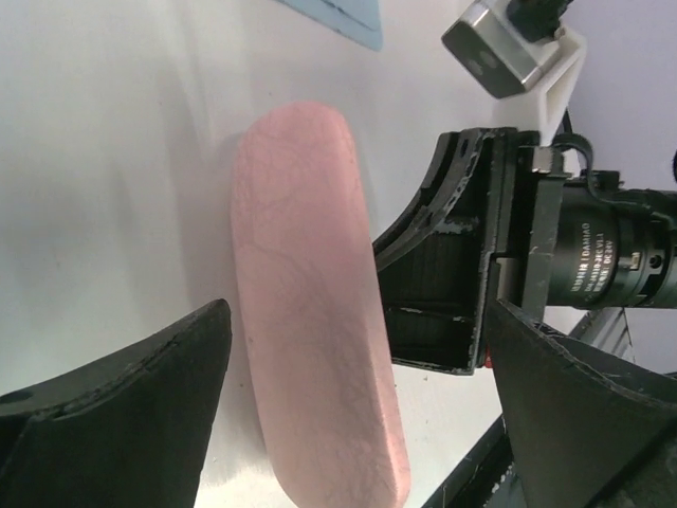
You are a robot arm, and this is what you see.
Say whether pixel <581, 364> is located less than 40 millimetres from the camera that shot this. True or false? False
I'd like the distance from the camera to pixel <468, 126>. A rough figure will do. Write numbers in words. Four hundred fourteen millimetres
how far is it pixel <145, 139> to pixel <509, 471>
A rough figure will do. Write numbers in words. Three hundred fifty-three millimetres
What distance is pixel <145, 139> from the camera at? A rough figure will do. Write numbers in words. One hundred ninety millimetres
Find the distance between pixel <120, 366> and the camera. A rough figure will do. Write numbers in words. Ninety-three millimetres
